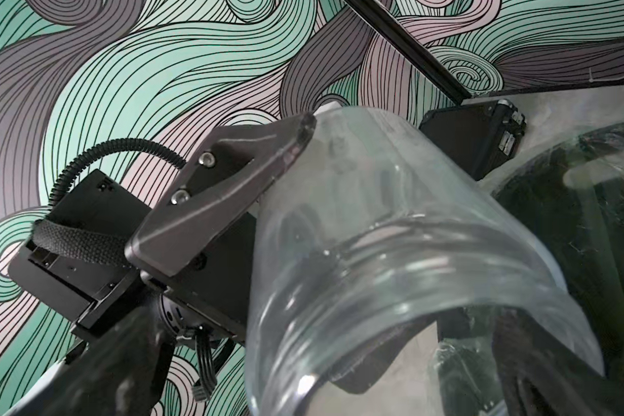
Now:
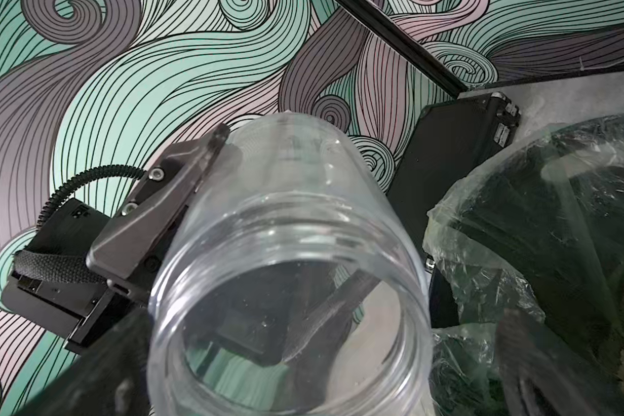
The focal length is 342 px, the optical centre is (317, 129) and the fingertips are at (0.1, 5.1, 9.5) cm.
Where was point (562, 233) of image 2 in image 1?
[581, 244]
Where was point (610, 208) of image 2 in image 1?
out of view
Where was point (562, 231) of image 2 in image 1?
[582, 241]
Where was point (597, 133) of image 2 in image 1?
out of view
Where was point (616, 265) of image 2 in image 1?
out of view
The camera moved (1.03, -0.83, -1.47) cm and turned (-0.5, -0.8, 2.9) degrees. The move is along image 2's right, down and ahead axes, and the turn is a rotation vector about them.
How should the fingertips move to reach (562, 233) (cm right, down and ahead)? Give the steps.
In image 1: (581, 244)
Lens distortion: small
With the camera's turn undone = (581, 244) rotated by (0.5, 0.8, -2.9) degrees = (593, 228)
Shift in x = 593 - 562 = 31 px
Pixels from centre = 593 - 317 = 276 px
Depth = (focal length · move right - pixels from centre · move ahead) / shift = (342 · 1.03 - 276 · (-1.47)) / 31 = (352.26 - (-405.72)) / 31 = 757.98 / 31 = 24.5 cm
Right of the camera ≈ 17.6 cm
Down from the camera ≈ 7.0 cm
From the fingertips = (right, down, depth) - fingertips = (17.6, 7.0, 24.5) - (0.1, 5.1, 9.5) = (17.5, 1.9, 15.0) cm
Between the fingers? no
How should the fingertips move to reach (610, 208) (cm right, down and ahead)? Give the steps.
In image 1: out of view, so can't triangulate
Estimated depth ≈ 21.2 cm
Right of the camera ≈ 18.2 cm
Down from the camera ≈ 4.6 cm
From the fingertips = (right, down, depth) - fingertips = (18.2, 4.6, 21.2) - (0.1, 5.1, 9.5) = (18.1, -0.5, 11.7) cm
Between the fingers? no
